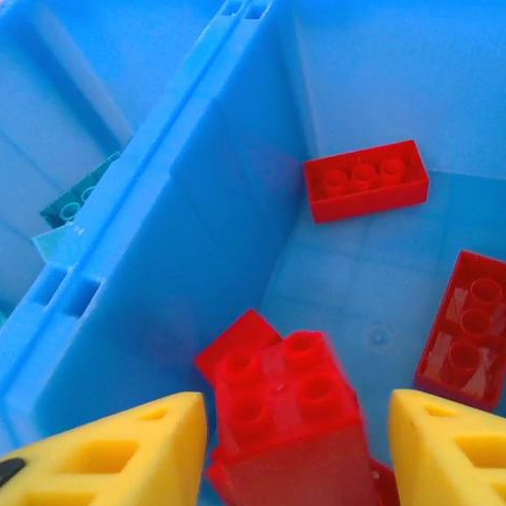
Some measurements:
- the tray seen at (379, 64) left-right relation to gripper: Right.
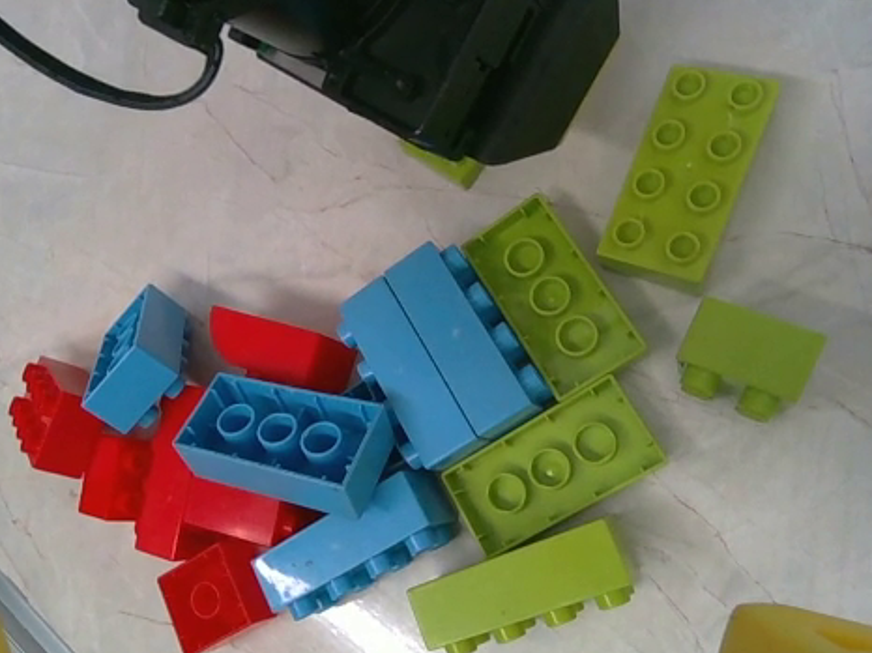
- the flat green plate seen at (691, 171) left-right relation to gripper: Right.
